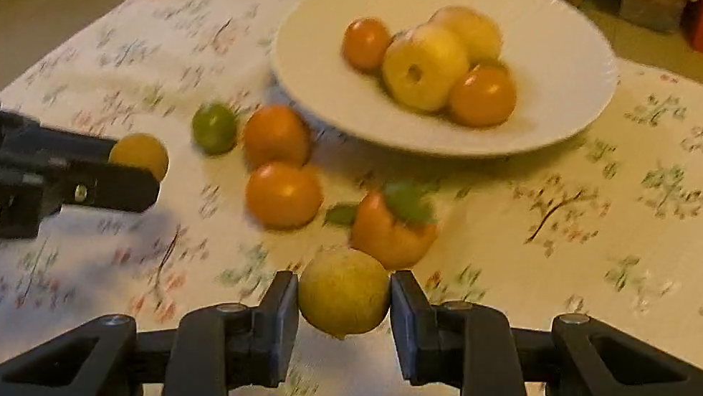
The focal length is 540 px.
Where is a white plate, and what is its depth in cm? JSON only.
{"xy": [560, 60], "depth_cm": 32.0}
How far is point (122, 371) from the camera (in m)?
0.08
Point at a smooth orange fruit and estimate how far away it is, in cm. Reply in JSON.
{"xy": [281, 193], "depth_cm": 25.9}
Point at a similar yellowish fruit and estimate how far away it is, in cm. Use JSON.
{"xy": [345, 296], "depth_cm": 13.0}
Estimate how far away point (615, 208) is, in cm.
25.5
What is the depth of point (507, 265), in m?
0.24
